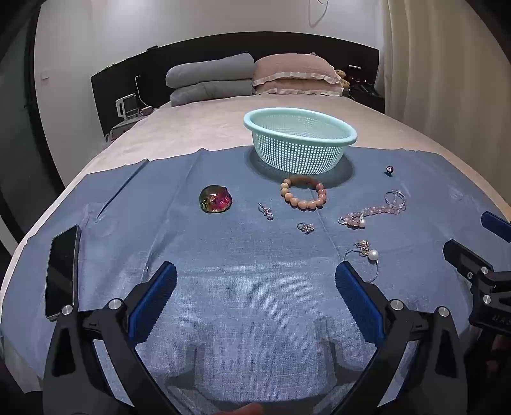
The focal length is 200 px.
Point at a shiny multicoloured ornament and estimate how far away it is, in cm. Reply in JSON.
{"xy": [215, 199], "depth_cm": 26.0}
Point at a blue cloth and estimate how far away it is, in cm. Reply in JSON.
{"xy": [256, 321], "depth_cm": 14.8}
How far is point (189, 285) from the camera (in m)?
0.174
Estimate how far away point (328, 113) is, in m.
0.687
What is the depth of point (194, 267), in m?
0.191
